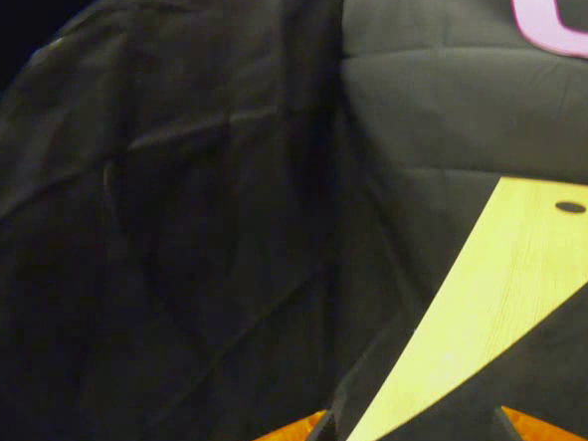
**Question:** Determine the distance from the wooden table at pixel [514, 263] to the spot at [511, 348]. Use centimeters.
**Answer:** Straight line: 14.9 centimeters.

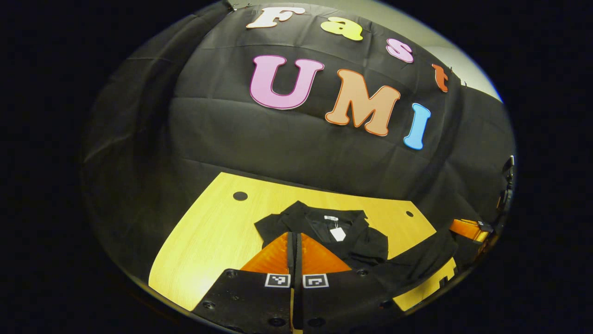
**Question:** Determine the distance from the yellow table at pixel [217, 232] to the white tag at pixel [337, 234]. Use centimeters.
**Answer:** Straight line: 34.6 centimeters.

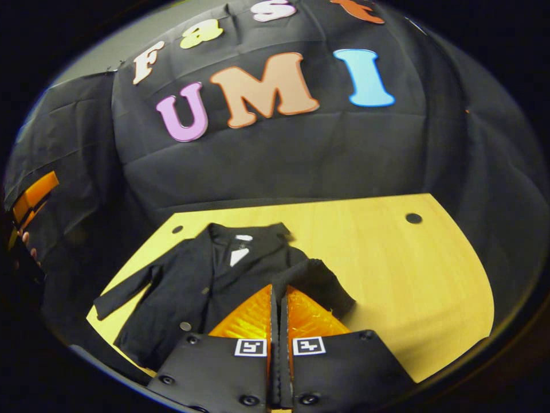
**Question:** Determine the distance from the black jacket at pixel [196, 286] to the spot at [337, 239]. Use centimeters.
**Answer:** Straight line: 36.9 centimeters.

